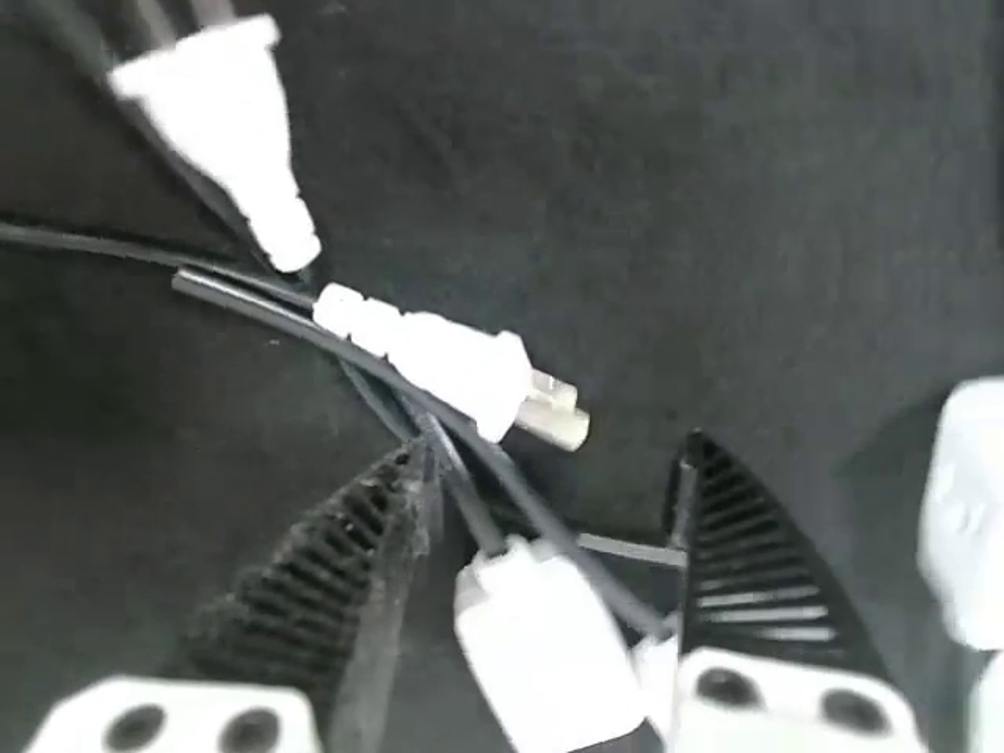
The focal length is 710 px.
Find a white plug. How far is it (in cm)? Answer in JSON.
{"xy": [534, 643], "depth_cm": 16.0}
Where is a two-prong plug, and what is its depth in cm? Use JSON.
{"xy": [447, 361], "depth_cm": 13.9}
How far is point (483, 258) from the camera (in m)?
0.141
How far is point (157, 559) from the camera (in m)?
0.162
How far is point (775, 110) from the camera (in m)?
0.135
